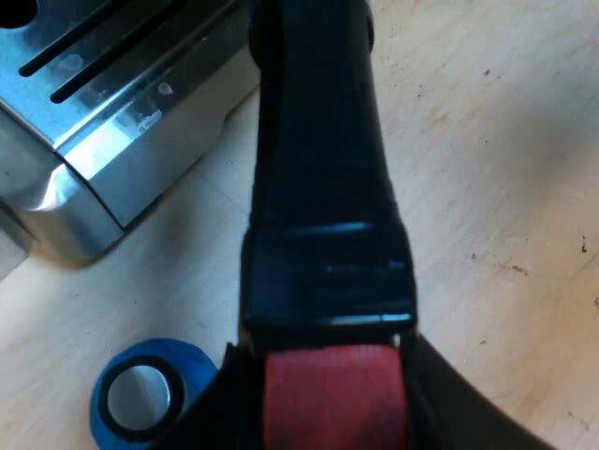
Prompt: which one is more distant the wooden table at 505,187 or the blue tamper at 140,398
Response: The wooden table.

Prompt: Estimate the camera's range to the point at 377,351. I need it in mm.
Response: 83 millimeters.

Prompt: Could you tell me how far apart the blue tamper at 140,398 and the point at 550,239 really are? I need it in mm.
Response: 209 millimeters.

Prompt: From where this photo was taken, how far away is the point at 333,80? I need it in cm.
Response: 9.9 centimeters.

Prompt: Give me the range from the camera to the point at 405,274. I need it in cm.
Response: 8.4 centimeters.

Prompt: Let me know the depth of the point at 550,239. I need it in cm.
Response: 28.0 centimeters.

